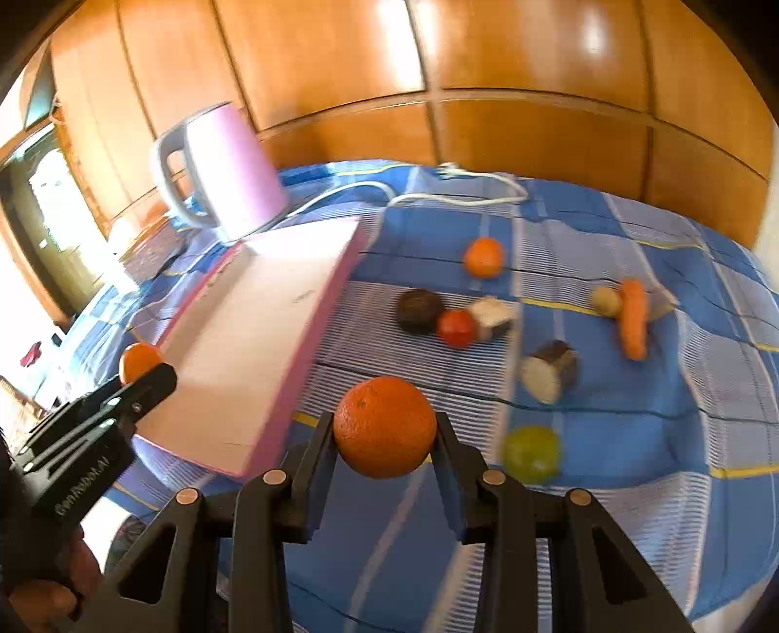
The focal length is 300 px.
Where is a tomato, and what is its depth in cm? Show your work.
Position in the image: (456, 328)
Opposite edges: (436, 328), (478, 328)
Size in the image = 478 − 436 = 42 px
Actual size ≈ 3.0 cm
Depth = focal length × actual size ÷ size in the image = 300 × 3.0 ÷ 42 = 21.4 cm
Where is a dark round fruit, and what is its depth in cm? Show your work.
Position in the image: (419, 311)
Opposite edges: (410, 333), (427, 290)
Size in the image = √((427 − 410)² + (333 − 290)²) = 46 px
Actual size ≈ 3.7 cm
Depth = focal length × actual size ÷ size in the image = 300 × 3.7 ÷ 46 = 24.1 cm
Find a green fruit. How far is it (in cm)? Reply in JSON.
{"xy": [530, 453], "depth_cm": 13.1}
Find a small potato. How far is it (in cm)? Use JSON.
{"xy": [606, 301], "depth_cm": 19.8}
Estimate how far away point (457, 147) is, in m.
0.42
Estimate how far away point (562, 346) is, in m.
0.16
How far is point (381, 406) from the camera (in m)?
0.10
